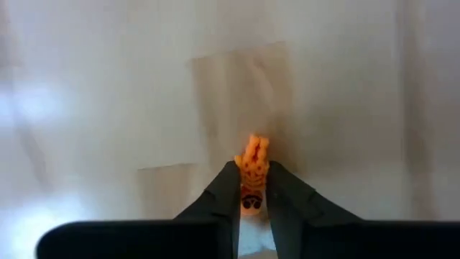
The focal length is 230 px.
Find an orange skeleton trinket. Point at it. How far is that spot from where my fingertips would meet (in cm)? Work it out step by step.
Where the fingertips would meet: pixel (253, 172), depth ≈ 11.0 cm
Orange skeleton trinket: pixel (251, 162), depth ≈ 10.1 cm
Forward = object depth - fingertip depth = 10.1 - 11.0 = -0.9 cm
Right of the fingertips ≈ -0.2 cm
Down from the fingertips ≈ -0.6 cm
Distance = sqrt(forward^2 + right^2 + down^2) = sqrt((-0.9)^2 + (-0.2)^2 + (-0.6)^2) = 1.1 cm
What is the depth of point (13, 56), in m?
0.117
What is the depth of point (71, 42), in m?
0.111
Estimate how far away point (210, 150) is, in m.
0.111
